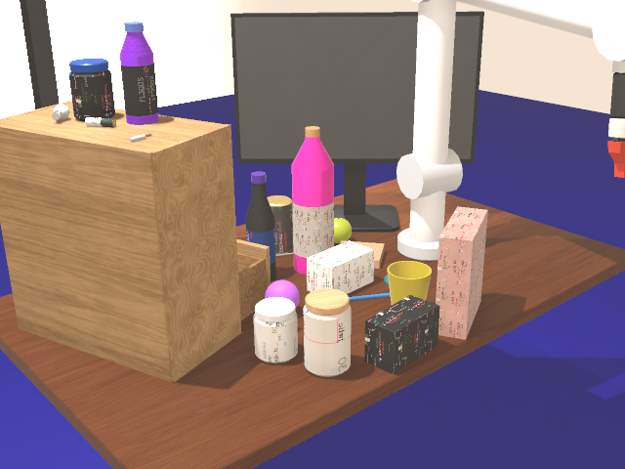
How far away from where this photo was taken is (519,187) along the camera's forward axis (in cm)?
434.1

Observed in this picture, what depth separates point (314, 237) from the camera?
1630 millimetres

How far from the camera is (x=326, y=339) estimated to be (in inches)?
49.66

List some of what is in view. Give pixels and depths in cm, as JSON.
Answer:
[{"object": "box", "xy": [460, 271], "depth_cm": 135.8}]

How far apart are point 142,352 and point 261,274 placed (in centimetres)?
29.3

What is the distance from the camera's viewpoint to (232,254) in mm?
1364

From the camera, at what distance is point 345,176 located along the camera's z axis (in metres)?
1.93

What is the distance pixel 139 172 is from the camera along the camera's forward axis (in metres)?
1.16

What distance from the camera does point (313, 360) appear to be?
4.213 feet

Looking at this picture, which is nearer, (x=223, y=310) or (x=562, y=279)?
(x=223, y=310)

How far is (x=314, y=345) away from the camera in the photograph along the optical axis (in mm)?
1272

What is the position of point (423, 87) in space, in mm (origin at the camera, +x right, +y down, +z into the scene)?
(230, -305, 1615)

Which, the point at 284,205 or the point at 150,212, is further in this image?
the point at 284,205

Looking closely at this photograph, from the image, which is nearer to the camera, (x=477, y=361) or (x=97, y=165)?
(x=97, y=165)

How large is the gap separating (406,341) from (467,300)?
0.492 ft

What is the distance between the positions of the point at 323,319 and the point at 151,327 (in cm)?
28.0

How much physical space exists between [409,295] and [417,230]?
0.37 meters

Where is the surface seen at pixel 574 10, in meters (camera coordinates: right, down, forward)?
(0.421, -0.360, 1.250)
